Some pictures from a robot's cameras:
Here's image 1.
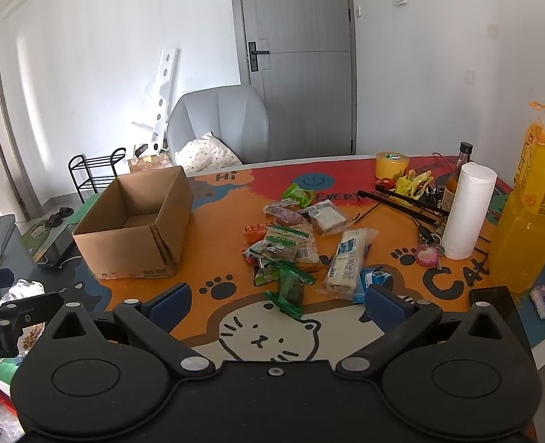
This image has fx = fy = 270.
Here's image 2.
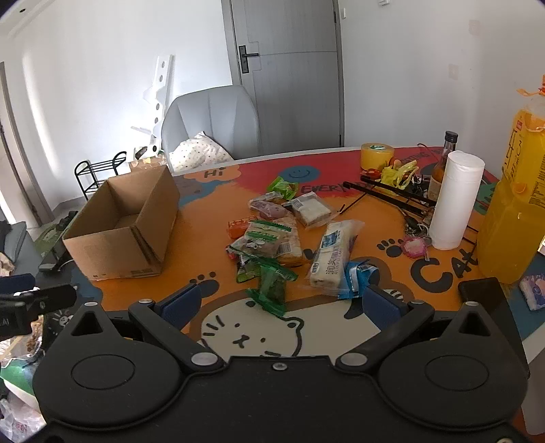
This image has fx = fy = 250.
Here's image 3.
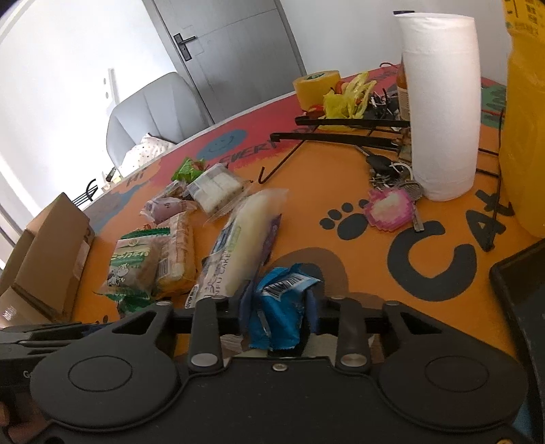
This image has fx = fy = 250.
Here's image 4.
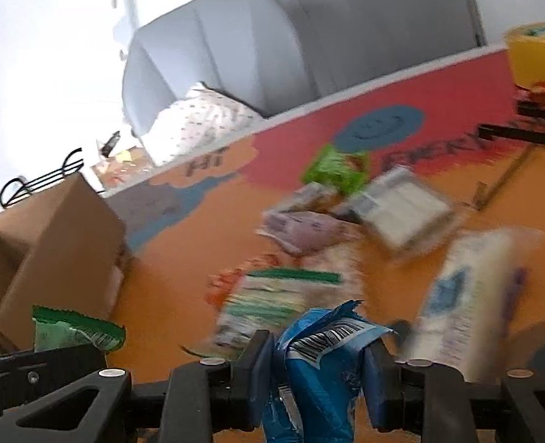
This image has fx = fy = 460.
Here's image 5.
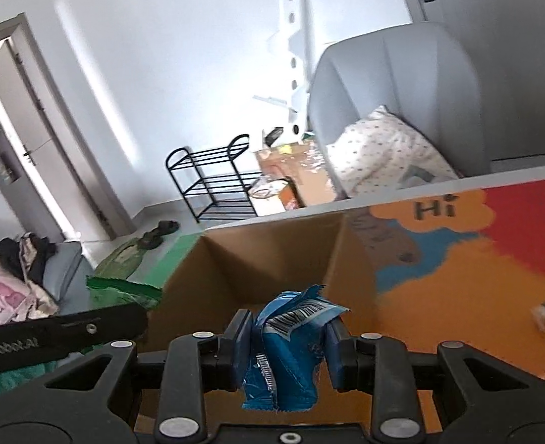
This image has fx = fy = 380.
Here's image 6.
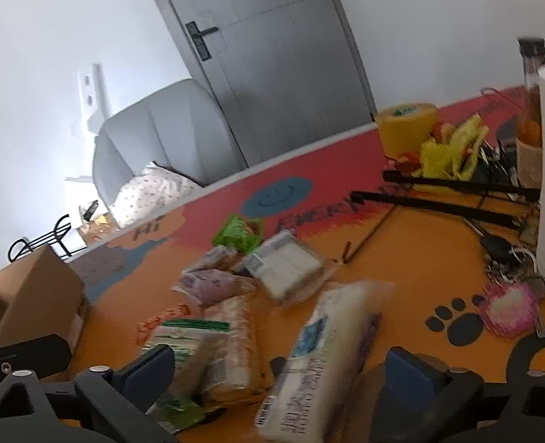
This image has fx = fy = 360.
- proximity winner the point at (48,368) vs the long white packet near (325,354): the point at (48,368)
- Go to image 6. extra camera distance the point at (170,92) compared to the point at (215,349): 82 cm
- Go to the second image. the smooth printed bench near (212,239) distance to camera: 42 cm
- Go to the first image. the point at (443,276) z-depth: 34 cm
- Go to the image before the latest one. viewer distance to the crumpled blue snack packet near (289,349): 11 cm
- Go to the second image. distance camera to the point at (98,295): 33 cm
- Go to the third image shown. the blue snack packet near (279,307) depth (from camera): 12 cm
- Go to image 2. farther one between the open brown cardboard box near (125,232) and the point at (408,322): the open brown cardboard box near (125,232)
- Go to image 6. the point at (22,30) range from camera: 150 cm
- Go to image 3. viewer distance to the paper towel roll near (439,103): 13 cm
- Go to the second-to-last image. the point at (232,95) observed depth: 211 cm
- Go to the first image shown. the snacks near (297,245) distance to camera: 38 cm
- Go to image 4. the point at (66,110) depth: 211 cm
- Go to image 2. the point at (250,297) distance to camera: 30 cm
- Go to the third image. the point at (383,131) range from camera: 27 cm
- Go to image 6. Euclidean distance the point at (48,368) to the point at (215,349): 12 cm
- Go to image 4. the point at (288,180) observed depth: 44 cm
